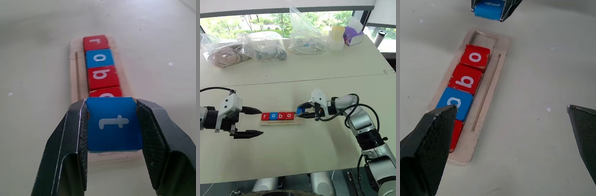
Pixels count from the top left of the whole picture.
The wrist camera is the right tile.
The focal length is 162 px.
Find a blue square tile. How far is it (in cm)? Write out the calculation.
Pixel: (489, 9)
Edges: (474, 7), (502, 10)
Span in the image = √((502 − 474)² + (10 − 7)²) = 28 px
Real span ≈ 3.0 cm
Distance = focal length × real span ÷ span in the image = 162 × 3.0 ÷ 28 = 17.4 cm
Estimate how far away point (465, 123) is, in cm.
16.6
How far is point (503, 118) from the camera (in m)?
0.177
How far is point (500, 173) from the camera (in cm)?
15.3
